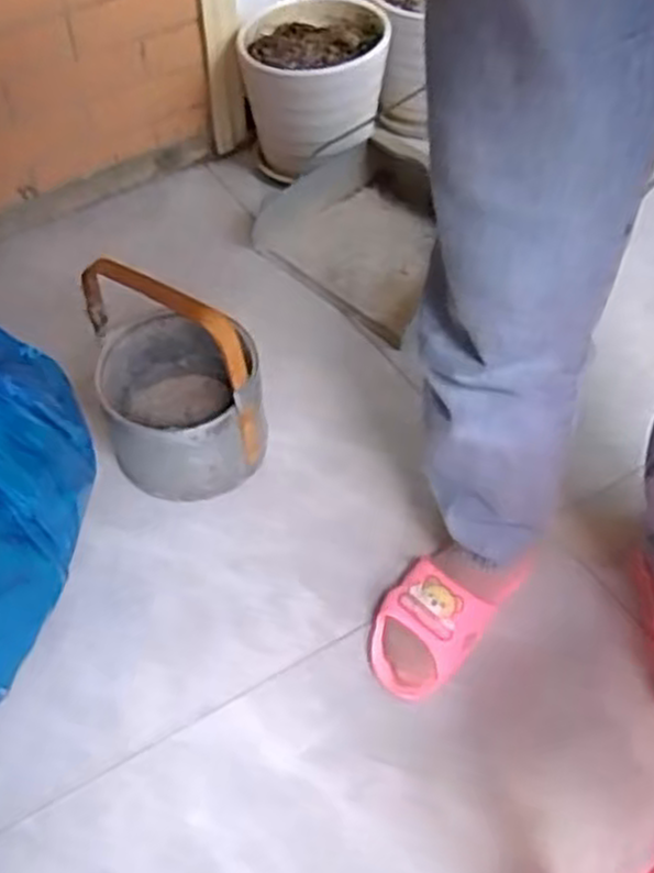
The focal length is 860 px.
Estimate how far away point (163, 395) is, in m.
0.864
